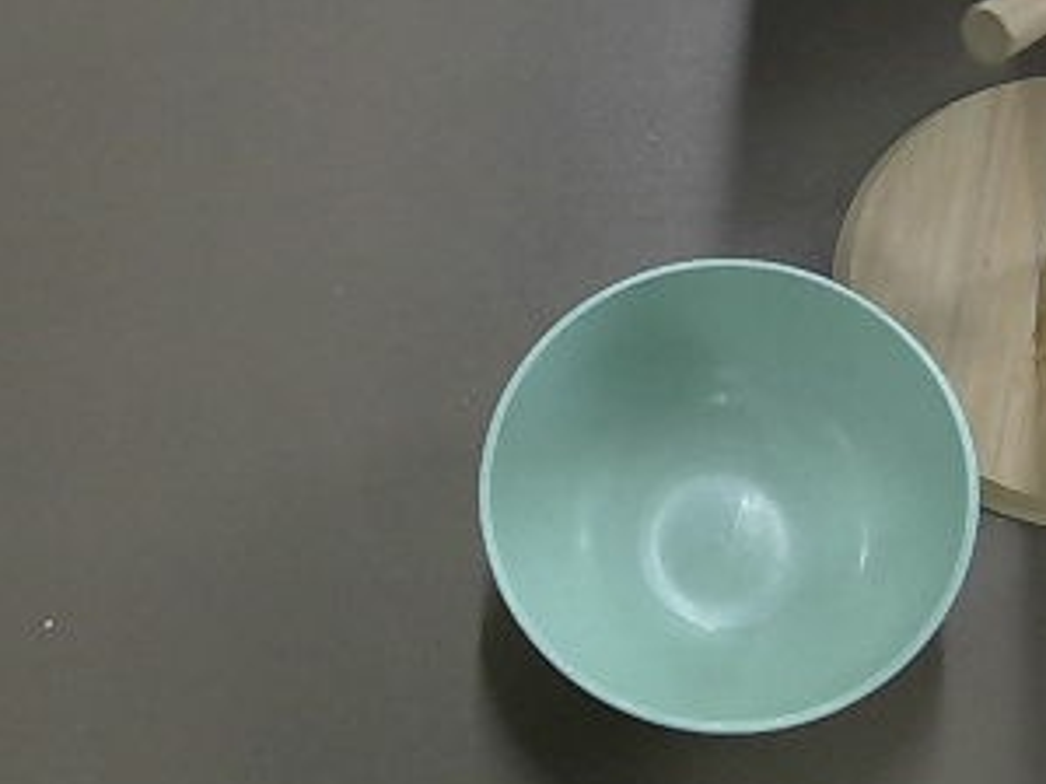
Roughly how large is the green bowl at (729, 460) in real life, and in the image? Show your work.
Actual size ≈ 13.3 cm
Edges: (557, 324), (898, 666)
Size in pixels = √((898 - 557)² + (666 - 324)²) = 483 px
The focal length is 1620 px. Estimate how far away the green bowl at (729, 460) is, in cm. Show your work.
Depth = focal length × actual size / size in pixels = 1620 × 13.3 / 483 = 44.6 cm
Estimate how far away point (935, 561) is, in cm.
43.8
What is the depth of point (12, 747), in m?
0.476
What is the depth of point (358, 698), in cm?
47.8
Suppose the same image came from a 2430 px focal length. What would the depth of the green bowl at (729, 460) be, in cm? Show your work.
Depth = focal length × actual size / size in pixels = 2430 × 13.3 / 483 = 66.9 cm
